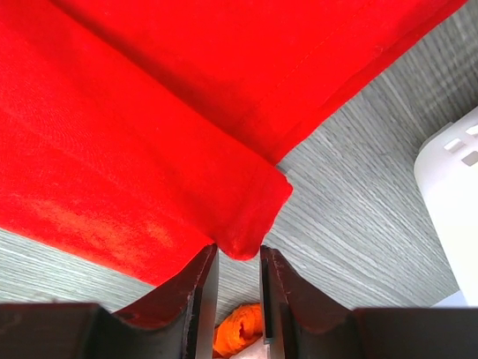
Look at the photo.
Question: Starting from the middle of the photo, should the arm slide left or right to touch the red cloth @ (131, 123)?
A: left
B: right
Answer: A

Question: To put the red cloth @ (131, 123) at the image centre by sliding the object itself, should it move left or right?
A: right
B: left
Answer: A

